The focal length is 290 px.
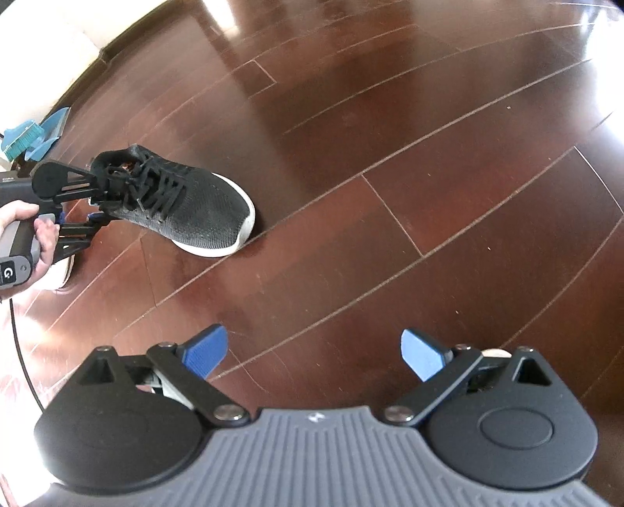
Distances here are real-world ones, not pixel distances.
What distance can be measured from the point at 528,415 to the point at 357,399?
0.243 m

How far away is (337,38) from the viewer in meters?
0.410

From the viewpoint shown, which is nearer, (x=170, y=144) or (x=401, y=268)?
(x=401, y=268)

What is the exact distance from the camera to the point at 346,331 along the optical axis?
0.293 meters

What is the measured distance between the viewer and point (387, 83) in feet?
1.159

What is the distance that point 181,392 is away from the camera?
2.55 inches

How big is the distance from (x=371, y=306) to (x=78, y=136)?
92.3cm

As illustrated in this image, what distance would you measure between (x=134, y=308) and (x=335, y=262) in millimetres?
299

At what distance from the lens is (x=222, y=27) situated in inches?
21.22

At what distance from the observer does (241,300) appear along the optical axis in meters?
0.332

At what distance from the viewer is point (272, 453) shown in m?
0.047

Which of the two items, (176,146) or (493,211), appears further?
(176,146)

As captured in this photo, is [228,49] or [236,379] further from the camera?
[228,49]

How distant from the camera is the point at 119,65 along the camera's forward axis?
69.0 centimetres

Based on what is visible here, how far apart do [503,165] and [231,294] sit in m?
0.366

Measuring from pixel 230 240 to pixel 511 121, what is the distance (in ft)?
1.311

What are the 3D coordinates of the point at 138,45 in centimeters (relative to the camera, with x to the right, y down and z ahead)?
(-63.2, -82.0, 70.0)

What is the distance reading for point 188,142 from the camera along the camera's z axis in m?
0.424

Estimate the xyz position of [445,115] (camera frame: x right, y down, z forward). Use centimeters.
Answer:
(17.5, -19.9, 31.6)

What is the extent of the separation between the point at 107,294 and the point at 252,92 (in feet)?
1.345

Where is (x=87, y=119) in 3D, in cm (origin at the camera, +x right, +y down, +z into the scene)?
(-69.2, -46.1, 62.2)
